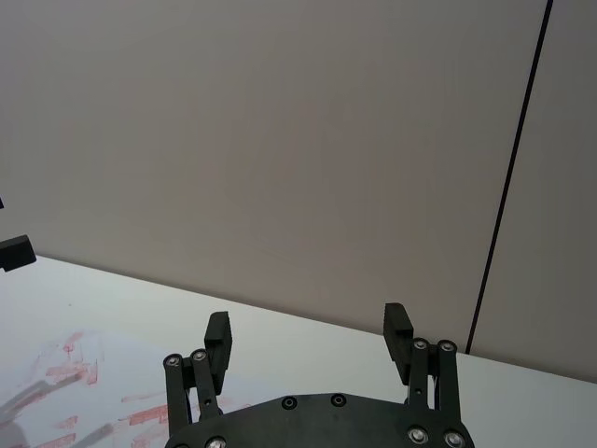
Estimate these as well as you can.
Question: Is point (374,149) more than 30 cm from where the picture was taken?
Answer: yes

Question: Is point (98,371) more than 25 cm from where the picture was taken?
Answer: yes

Question: Is point (332,132) more than 62 cm from where the picture was taken?
Answer: no

Question: Is point (498,404) more than 80 cm from where the picture was taken?
Answer: no

